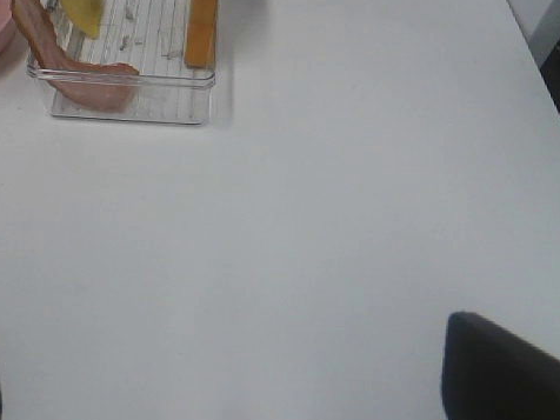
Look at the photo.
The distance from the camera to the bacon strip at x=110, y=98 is 43.7 cm.
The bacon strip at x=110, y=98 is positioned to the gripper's left.
